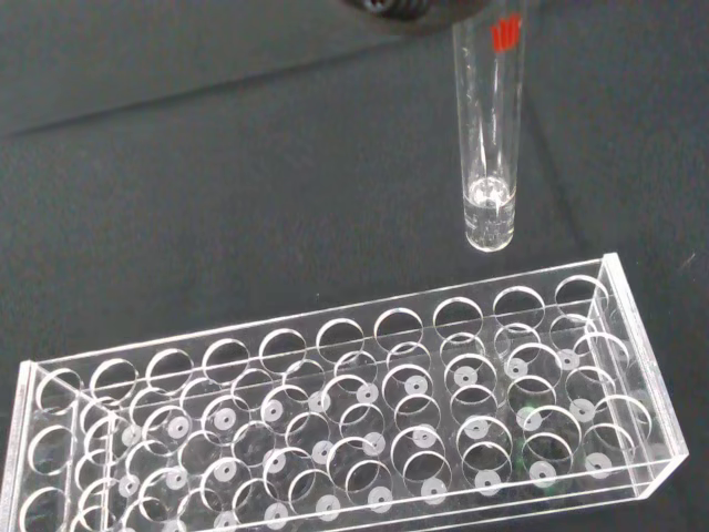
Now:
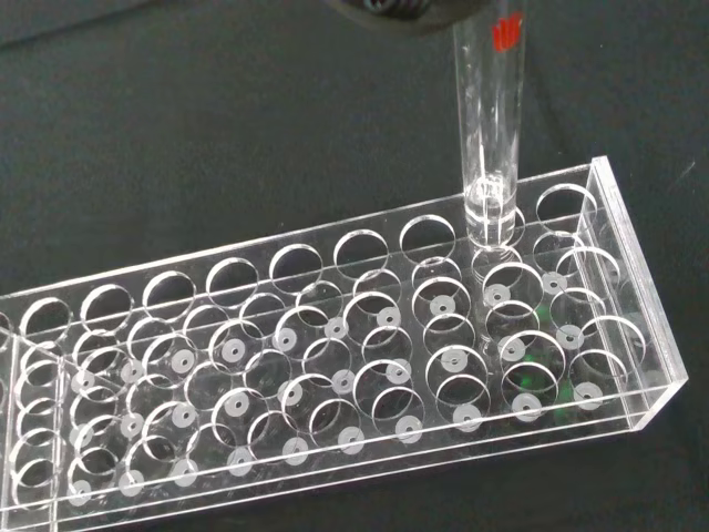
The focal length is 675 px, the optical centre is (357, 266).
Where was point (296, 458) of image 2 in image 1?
[329, 515]
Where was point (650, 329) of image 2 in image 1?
[655, 408]
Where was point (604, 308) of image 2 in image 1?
[614, 387]
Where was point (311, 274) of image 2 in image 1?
[350, 343]
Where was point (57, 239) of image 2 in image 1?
[111, 302]
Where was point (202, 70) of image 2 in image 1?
[247, 151]
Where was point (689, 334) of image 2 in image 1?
[690, 411]
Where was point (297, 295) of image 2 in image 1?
[336, 362]
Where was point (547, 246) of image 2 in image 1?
[562, 326]
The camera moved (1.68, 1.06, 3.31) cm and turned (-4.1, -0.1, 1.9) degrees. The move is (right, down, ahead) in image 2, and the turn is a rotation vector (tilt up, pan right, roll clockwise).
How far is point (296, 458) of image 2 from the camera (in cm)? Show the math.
In image 1: (329, 515)
Lens distortion: small
Without the rotation = (329, 515) rotated by (4.1, 0.1, -1.9) degrees = (338, 462)
Parallax in x = 338 - 296 = 42 px
Pixels from centre = 338 - 357 = -19 px
Depth = (focal length × move right - pixels from centre × move ahead) / parallax = (675 × 1.68 - (-19) × 3.31) / 42 = (1134 - (-62.89)) / 42 = 1196.89 / 42 = 28.5 cm
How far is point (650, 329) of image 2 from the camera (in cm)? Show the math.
In image 1: (655, 408)
Lens distortion: small
Without the rotation = (655, 408) rotated by (4.1, 0.1, -1.9) degrees = (657, 349)
Parallax in y = 349 - 329 = 20 px
Pixels from centre = 349 - 266 = 83 px
Depth = (focal length × move down - pixels from centre × move ahead) / parallax = (675 × 1.06 - 83 × 3.31) / 20 = (715.5 - 274.73) / 20 = 440.77 / 20 = 22.0 cm
